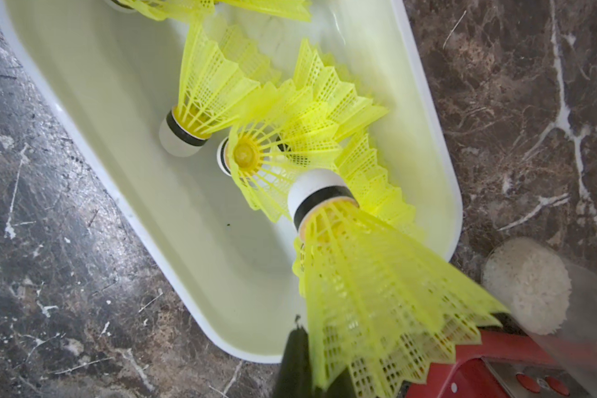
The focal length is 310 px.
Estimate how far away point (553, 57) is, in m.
0.24
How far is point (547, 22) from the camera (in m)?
0.23
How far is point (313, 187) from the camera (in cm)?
11.7
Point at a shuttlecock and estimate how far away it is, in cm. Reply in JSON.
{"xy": [225, 68], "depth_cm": 14.7}
